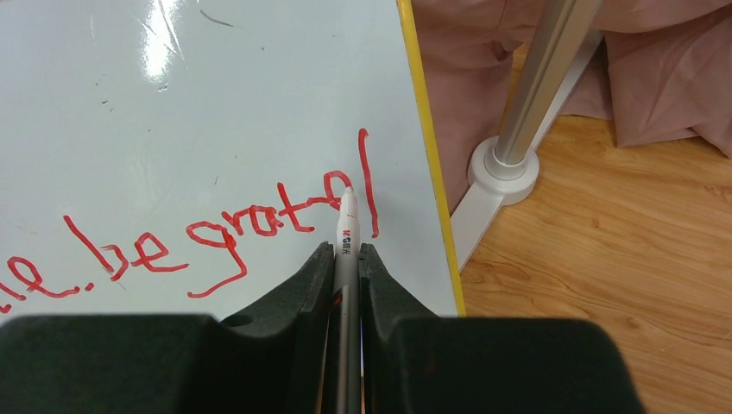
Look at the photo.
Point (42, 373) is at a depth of 3 centimetres.
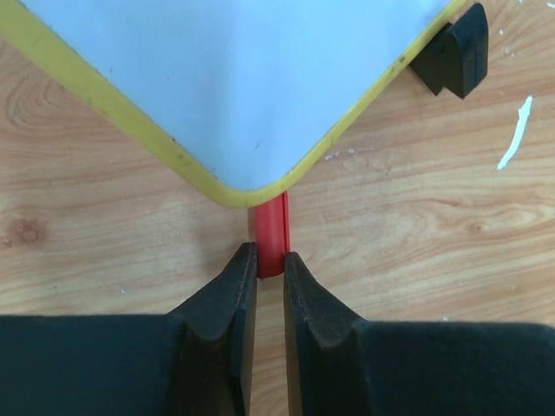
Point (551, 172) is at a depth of 16 centimetres.
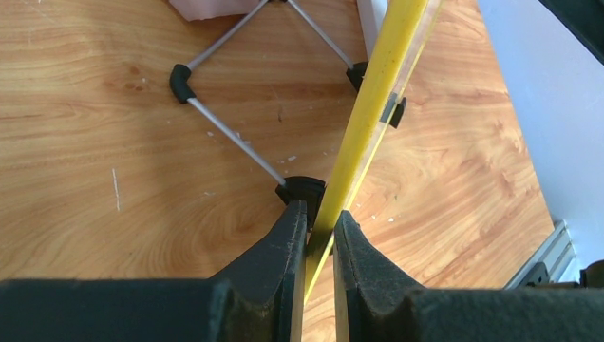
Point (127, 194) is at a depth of 22 centimetres.
